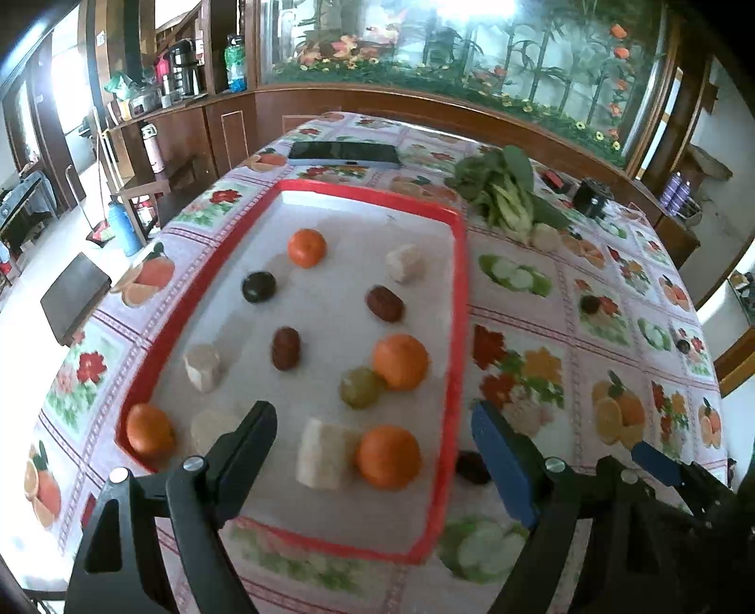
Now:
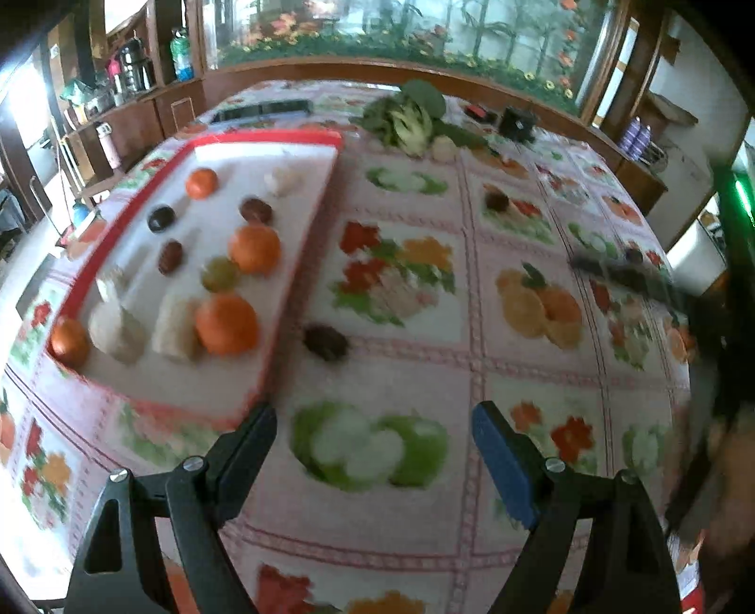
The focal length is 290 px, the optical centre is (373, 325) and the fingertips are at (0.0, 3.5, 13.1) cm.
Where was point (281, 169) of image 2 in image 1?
[407, 252]
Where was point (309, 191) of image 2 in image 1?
[438, 284]
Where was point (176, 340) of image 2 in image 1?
[335, 477]
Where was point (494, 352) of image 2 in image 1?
[588, 461]
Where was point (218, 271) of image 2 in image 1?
[361, 385]
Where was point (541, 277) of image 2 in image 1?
[620, 384]
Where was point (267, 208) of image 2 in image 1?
[399, 302]
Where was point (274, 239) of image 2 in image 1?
[423, 352]
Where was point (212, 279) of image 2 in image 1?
[354, 394]
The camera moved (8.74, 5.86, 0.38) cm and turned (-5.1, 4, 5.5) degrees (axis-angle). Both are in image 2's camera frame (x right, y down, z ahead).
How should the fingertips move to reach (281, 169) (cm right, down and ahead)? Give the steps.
Same point in image 1: (407, 252)
Lens distortion: too large to triangulate
Depth ~ 22.5 cm
Right of the camera ~ -8.2 cm
Down from the camera ~ -14.0 cm
From the fingertips = (right, down, depth) - fingertips = (-8.2, -14.0, 22.5) - (0.0, 3.5, 13.1) = (-8.2, -17.5, 9.4) cm
Is that point where the fingertips would close? no
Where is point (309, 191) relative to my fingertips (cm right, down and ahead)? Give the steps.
Same point in image 1: (438, 284)
Lens distortion: small
Corrected for the turn = (438, 284) rotated by (5.1, -4, -5.5) degrees = (413, 253)
Disparity in x = 413 - 309 = 104 px
Pixels from centre = 413 - 373 = 40 px
Depth = (focal length * move right - pixels from centre * move ahead) / disparity = (290 * 8.74 - 40 * 0.38) / 104 = (2534.6 - 15.2) / 104 = 2519.4 / 104 = 24.2 cm
Right of the camera ~ -5.8 cm
Down from the camera ~ -12.4 cm
From the fingertips = (right, down, depth) - fingertips = (-5.8, -12.4, 24.2) - (0.0, 3.5, 13.1) = (-5.8, -15.9, 11.1) cm
Is that point where the fingertips would close? no
